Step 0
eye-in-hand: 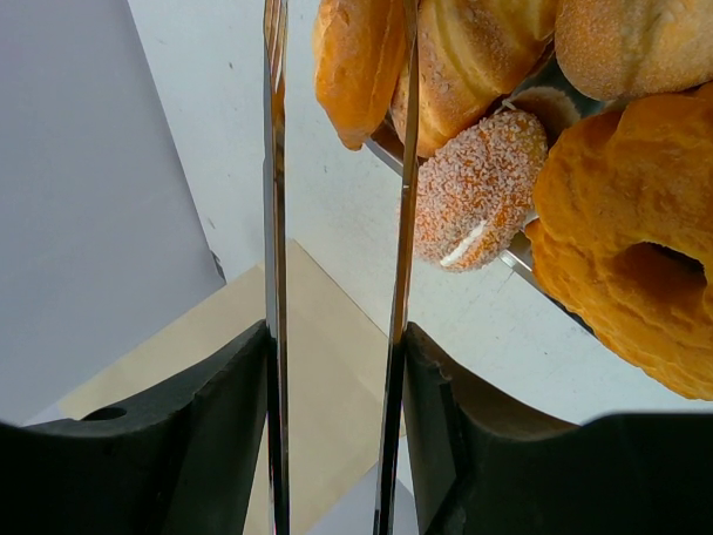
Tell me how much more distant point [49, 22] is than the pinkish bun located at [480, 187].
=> Around 30cm.
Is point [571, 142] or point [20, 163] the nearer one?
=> Point [571, 142].
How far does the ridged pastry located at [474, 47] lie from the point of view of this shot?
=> Around 19cm.
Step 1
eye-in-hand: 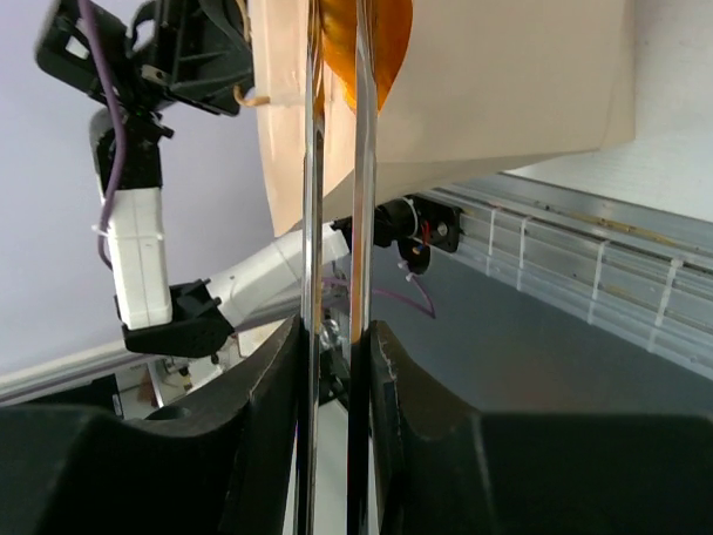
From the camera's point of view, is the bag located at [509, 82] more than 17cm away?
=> Yep.
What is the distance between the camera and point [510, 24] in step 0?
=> Around 17cm.
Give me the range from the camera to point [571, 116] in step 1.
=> Around 34cm.
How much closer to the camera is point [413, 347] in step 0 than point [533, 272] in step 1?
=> 43cm.
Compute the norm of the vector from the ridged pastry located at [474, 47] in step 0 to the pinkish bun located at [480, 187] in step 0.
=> Around 6cm.
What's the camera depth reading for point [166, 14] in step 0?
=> Around 49cm.
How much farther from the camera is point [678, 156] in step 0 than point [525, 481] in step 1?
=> 11cm.
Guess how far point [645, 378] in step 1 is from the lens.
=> Around 45cm.
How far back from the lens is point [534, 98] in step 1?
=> Around 31cm.
